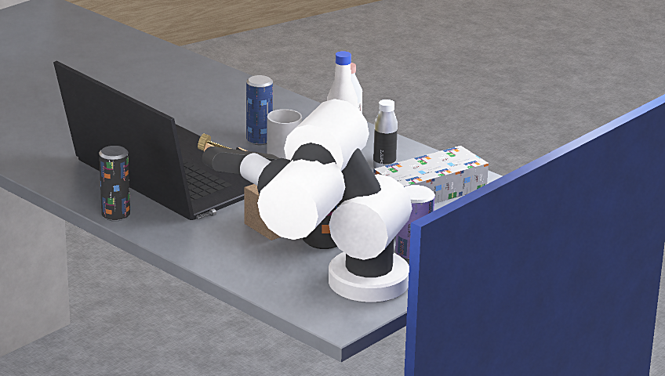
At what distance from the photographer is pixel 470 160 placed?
3501 mm

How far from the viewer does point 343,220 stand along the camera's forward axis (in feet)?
10.089

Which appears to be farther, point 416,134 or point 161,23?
point 161,23

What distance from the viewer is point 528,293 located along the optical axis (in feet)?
10.020

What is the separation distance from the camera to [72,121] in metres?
3.530

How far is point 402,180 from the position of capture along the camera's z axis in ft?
11.209

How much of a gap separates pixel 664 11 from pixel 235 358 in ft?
9.712

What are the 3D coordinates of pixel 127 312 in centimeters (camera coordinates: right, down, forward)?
(-55.1, 33.4, 489.5)

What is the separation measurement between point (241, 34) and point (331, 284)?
142.59 inches

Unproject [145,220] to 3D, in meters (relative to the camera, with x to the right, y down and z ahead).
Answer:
(-0.346, 0.060, 3.373)

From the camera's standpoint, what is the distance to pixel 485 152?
5.829m

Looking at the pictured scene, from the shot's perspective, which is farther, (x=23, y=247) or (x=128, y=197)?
(x=23, y=247)

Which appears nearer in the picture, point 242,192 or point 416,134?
point 242,192

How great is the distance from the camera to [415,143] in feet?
12.116

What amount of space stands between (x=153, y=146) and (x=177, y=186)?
87mm

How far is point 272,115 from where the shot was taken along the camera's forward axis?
3.608m

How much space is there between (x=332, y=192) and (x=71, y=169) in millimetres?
757

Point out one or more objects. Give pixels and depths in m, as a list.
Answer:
- can (258, 108): 3.631 m
